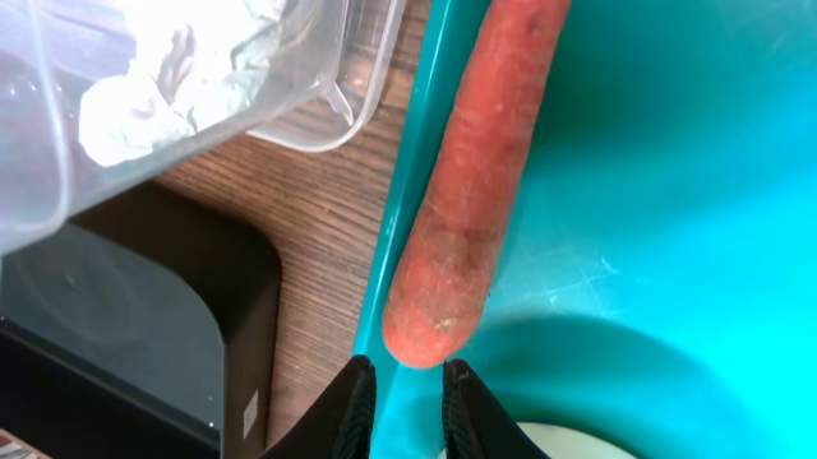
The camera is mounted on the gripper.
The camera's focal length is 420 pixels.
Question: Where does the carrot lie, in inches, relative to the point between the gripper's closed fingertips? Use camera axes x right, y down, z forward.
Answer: (0.6, -1.7, 0.3)

